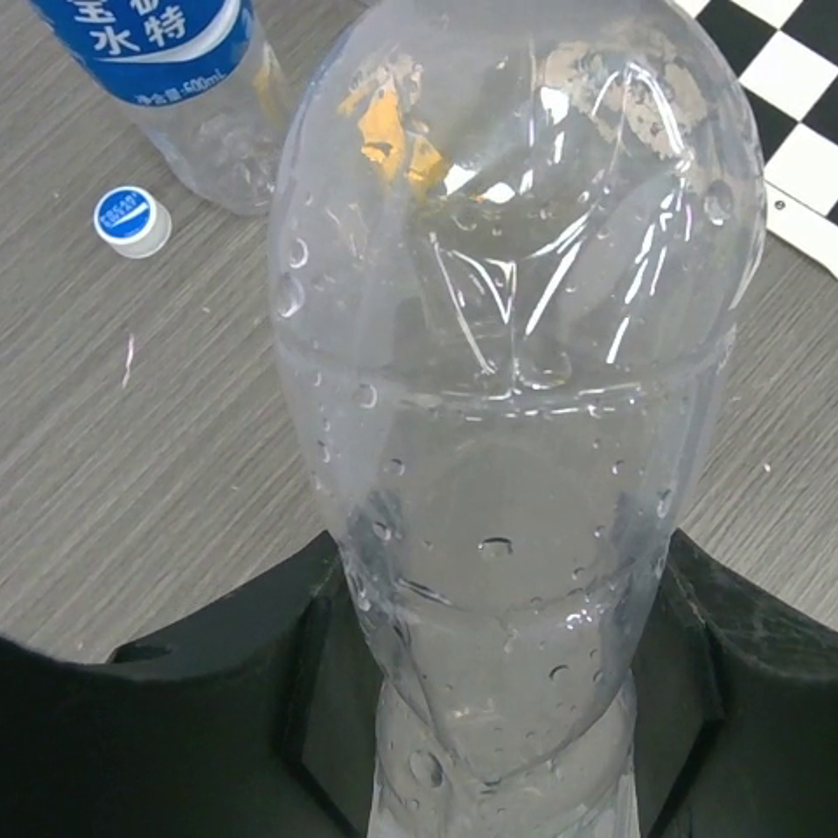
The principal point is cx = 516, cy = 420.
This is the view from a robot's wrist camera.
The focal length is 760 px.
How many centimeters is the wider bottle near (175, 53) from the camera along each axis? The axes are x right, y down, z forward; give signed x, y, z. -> -11.0, -11.8, 24.1
